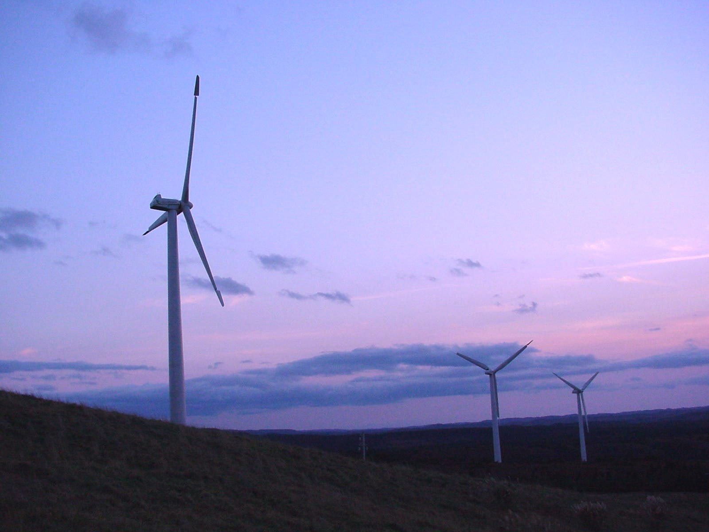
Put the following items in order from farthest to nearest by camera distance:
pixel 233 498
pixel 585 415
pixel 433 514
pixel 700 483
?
pixel 585 415 > pixel 700 483 > pixel 433 514 > pixel 233 498

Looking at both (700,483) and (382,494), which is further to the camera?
(700,483)

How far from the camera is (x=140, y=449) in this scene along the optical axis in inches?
1112

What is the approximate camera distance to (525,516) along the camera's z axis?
31531mm

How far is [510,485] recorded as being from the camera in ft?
121

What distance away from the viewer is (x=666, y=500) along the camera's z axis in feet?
133

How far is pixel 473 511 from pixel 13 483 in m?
20.8

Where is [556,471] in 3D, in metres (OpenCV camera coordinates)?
(18.46, 18.74, 59.25)

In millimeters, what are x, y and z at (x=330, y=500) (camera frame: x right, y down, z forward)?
(-1008, 9776, 27047)

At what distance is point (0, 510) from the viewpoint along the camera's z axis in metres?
16.6

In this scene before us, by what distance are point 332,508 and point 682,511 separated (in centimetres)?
2376

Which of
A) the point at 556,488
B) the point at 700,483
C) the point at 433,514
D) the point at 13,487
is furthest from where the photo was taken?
the point at 700,483

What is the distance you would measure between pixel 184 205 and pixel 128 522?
84.7 feet

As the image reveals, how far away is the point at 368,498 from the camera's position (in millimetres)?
30453

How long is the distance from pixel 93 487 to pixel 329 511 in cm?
878

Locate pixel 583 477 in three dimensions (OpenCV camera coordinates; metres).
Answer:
(19.36, 17.86, 54.81)

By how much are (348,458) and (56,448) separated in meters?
18.2

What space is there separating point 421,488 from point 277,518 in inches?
560

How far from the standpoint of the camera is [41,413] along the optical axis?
95.7ft

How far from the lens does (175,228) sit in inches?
1563

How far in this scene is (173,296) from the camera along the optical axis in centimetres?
3722

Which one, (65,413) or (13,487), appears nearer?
(13,487)

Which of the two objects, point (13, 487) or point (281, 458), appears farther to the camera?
point (281, 458)
